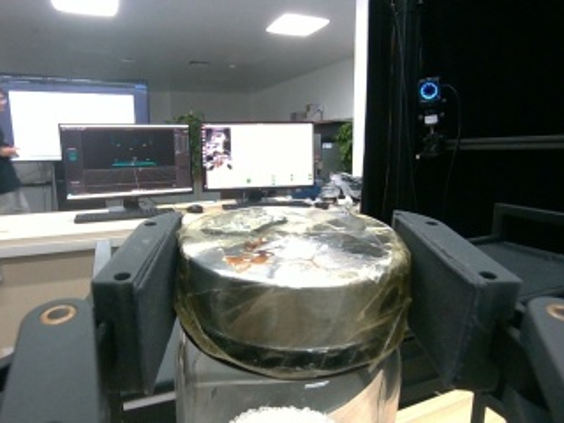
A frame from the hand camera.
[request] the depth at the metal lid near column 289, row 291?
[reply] 7.2 centimetres
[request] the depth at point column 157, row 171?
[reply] 173.1 centimetres
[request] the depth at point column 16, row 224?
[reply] 141.8 centimetres
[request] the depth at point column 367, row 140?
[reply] 128.0 centimetres
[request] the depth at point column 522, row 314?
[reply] 7.5 centimetres
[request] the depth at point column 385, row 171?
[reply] 129.3 centimetres
